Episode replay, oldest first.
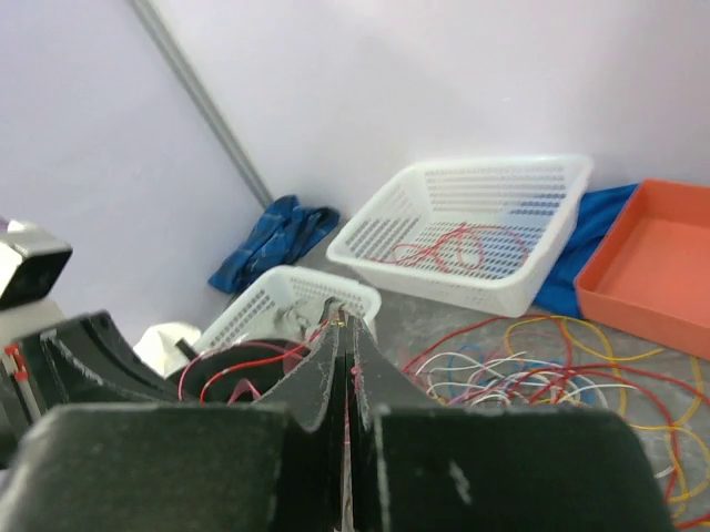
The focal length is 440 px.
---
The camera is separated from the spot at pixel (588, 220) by 62.4 centimetres.
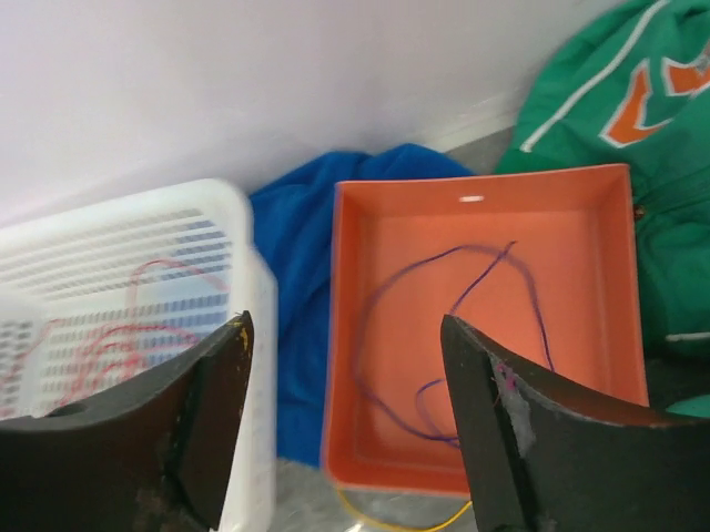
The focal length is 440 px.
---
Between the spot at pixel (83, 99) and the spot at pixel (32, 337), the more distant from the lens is the spot at pixel (32, 337).
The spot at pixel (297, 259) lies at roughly 35.6 centimetres from the camera.
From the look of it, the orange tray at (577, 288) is 30.7 centimetres from the camera.
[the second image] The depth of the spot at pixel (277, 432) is 33.1 centimetres.
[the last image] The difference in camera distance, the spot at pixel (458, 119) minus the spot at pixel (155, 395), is 30.1 centimetres.
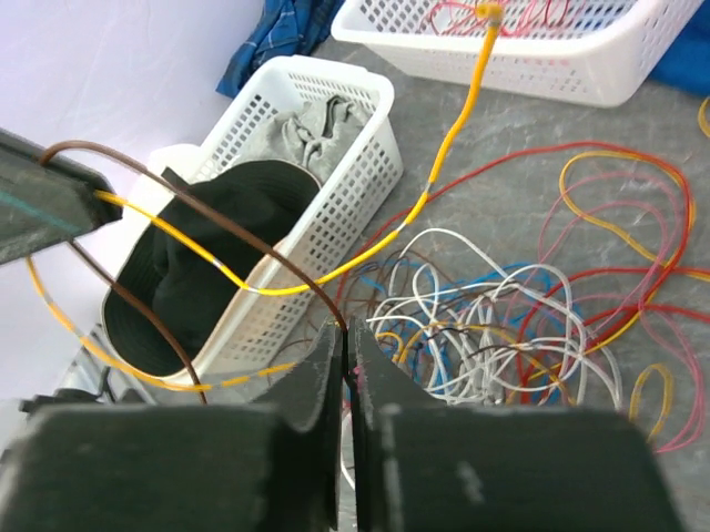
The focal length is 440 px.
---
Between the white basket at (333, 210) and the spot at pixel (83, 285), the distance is 55.8 centimetres.
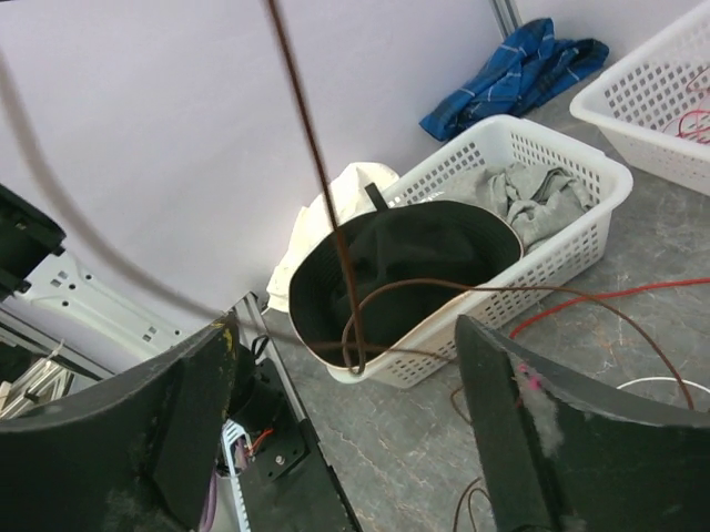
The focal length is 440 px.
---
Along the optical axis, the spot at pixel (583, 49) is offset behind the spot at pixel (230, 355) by 55.1 centimetres.
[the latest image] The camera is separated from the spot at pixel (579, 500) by 7.1 centimetres.
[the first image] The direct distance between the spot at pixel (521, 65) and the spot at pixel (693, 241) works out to 32.3 centimetres.
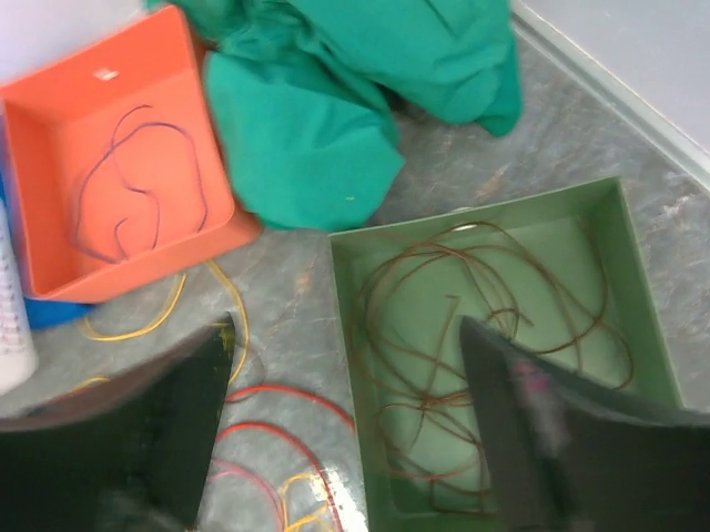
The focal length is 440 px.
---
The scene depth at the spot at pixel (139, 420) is 7.8 centimetres.
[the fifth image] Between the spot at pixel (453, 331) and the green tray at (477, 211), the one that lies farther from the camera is the spot at pixel (453, 331).
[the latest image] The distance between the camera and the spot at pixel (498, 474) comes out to 10.6 centimetres.
